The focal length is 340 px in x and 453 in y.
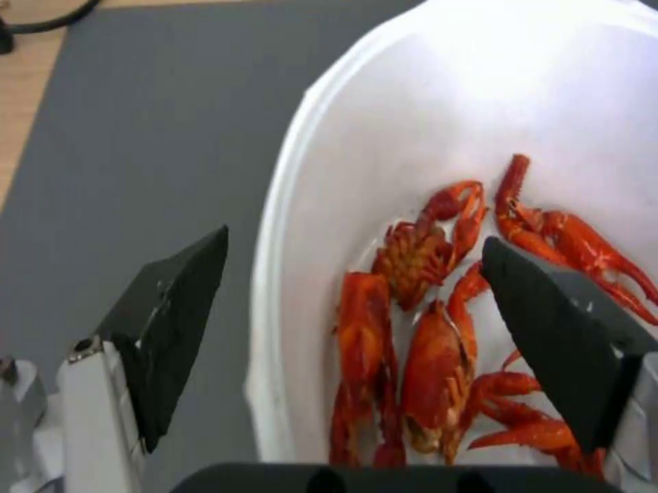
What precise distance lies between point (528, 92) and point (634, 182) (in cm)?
6.4

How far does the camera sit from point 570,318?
0.085 m

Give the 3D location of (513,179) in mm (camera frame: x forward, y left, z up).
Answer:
(198, -108, 30)

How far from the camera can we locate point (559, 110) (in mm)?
180

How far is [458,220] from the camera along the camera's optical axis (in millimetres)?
202

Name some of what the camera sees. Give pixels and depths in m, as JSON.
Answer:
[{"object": "bowl", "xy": [439, 103], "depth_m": 0.181}]

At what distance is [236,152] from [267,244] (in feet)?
0.499

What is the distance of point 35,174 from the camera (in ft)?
0.752

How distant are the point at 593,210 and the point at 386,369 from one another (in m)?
0.140

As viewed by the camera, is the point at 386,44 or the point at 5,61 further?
the point at 5,61

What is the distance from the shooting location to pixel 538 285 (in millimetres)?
96

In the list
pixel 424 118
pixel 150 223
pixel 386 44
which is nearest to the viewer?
pixel 386 44

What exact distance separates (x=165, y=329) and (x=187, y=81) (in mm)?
233

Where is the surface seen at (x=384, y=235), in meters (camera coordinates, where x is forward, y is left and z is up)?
(0.187, -0.030, 0.004)

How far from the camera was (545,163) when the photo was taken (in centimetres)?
19.3

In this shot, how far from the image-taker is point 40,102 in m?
0.258

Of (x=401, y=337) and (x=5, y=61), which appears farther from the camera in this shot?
(x=5, y=61)

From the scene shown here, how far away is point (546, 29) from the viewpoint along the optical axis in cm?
16.5
